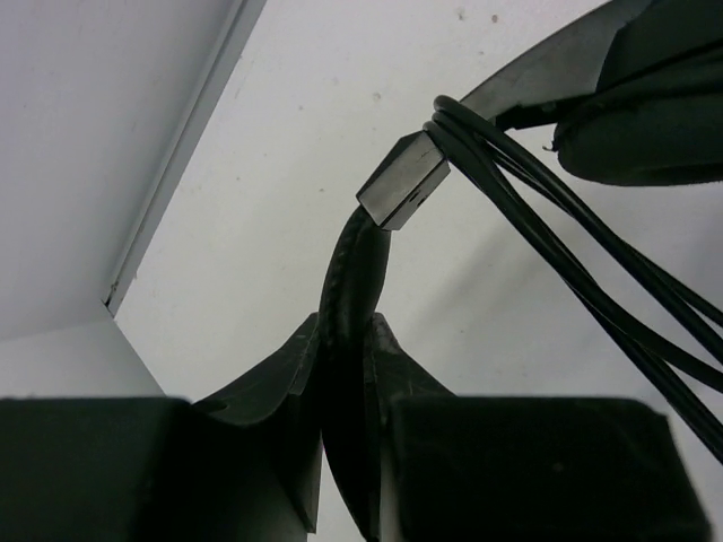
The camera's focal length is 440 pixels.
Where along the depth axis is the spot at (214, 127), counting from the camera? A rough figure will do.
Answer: 0.48m
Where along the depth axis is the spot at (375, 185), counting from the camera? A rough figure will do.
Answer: 0.13m
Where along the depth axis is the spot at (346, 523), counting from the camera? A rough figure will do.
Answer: 0.45m
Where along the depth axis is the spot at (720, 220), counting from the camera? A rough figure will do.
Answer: 0.27m
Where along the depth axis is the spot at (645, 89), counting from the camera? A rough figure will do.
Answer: 0.09m
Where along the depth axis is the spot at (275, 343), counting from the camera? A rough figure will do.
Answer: 0.47m
